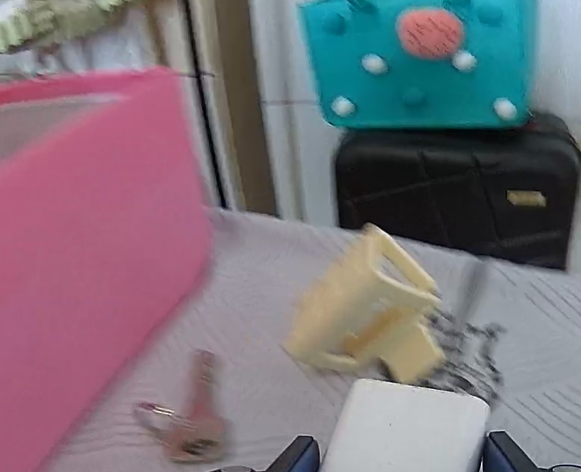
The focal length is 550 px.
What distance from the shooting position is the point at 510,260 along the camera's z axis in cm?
75.9

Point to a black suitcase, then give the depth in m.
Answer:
(457, 187), 0.739 m

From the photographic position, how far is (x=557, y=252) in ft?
2.41

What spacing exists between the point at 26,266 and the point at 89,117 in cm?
6.1

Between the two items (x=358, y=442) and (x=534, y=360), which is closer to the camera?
(x=358, y=442)

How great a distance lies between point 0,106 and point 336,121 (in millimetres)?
554

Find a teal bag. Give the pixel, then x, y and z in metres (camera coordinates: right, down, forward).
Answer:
[419,44], at (0.156, -0.253, 0.684)

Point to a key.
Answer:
(192,414)

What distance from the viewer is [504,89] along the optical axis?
0.69 metres

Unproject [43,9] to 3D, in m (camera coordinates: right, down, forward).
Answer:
(-0.469, -0.427, 0.903)

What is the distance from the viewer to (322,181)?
1.10 m

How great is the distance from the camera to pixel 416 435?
0.12m

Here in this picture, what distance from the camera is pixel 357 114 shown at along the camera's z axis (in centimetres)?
79.5

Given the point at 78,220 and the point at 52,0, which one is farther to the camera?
the point at 52,0

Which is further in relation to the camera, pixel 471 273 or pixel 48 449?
pixel 471 273

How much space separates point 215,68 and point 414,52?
0.61m

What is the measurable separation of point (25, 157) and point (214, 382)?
12.1 centimetres

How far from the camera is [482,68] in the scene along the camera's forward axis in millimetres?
688

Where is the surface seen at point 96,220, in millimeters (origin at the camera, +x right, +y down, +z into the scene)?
(-80, -8, 220)

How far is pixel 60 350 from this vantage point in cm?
20.9

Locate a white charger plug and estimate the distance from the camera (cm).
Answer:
(408, 449), 12.2 cm
